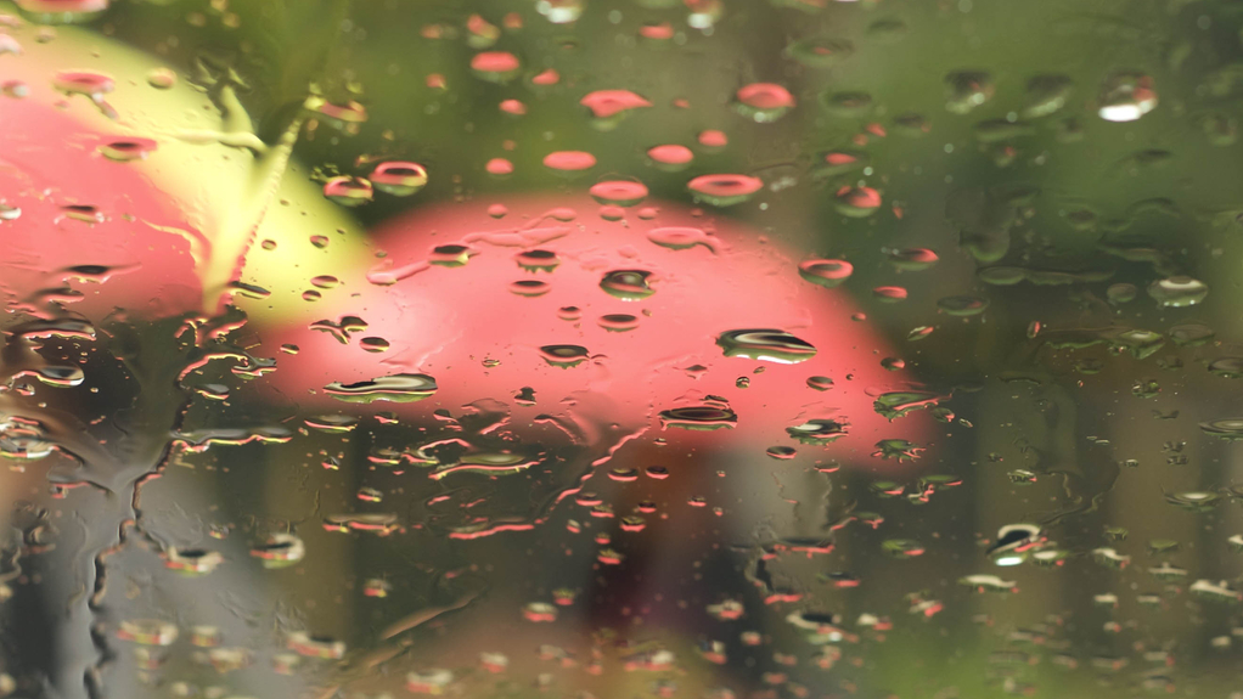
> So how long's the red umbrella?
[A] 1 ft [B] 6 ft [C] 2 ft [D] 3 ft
D
